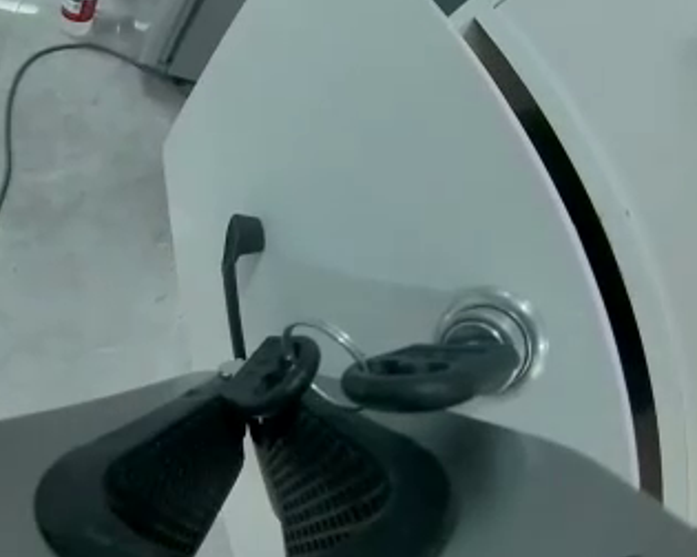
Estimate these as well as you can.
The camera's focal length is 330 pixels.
Q: What's the spatial distance between pixel (111, 208) and pixel (136, 379) (centimetres)? Answer in JSON.
A: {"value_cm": 24.0}
Q: depth check: pixel (514, 40) vs pixel (182, 356), which is farther
Answer in JSON.
A: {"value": "pixel (182, 356)"}
Q: Which is further into the scene, pixel (136, 379) or pixel (195, 418)? Answer in JSON.
A: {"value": "pixel (136, 379)"}
Q: camera to pixel (111, 208) longer than camera to pixel (149, 80)? Answer in JSON.
A: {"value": false}
